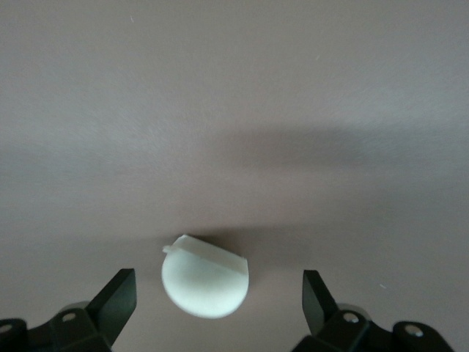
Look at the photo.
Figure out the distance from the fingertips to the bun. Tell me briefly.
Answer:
About 44mm from the bun.
